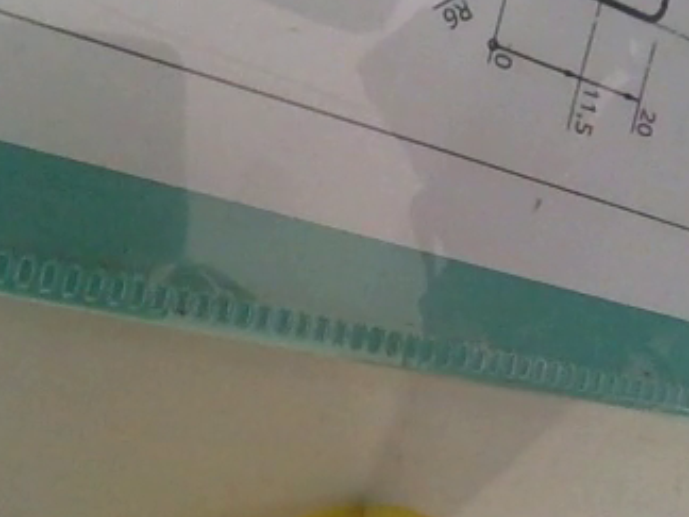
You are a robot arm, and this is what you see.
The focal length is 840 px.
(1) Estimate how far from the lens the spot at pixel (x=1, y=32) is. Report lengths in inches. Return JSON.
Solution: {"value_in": 2.8}
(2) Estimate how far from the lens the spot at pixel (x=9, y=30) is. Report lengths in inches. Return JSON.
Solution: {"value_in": 2.8}
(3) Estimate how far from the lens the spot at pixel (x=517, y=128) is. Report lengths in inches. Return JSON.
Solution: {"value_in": 3.6}
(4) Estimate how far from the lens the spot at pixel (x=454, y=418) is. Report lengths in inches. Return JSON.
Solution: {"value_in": 3.7}
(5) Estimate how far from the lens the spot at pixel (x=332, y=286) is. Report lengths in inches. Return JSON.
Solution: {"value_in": 3.4}
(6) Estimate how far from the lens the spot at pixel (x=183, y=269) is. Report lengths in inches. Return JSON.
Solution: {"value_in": 3.2}
